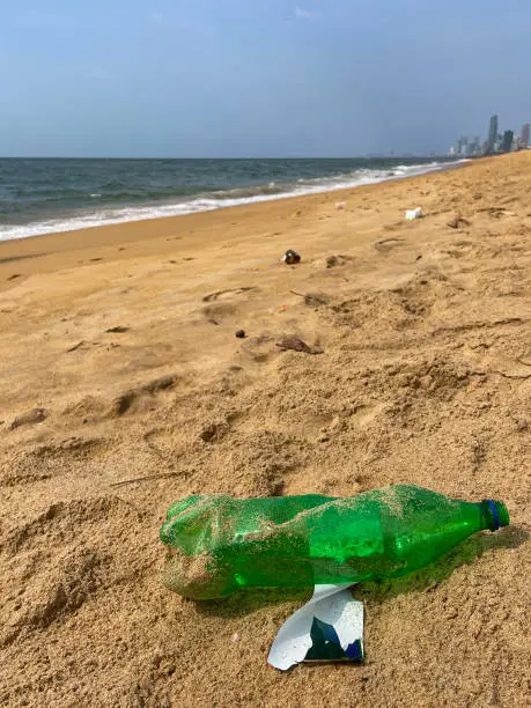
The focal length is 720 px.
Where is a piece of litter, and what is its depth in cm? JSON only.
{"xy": [321, 631], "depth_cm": 59.6}
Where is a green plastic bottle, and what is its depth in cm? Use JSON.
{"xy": [314, 537], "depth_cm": 64.7}
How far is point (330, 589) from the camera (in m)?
0.626
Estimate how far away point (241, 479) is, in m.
0.772
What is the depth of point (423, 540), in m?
0.644
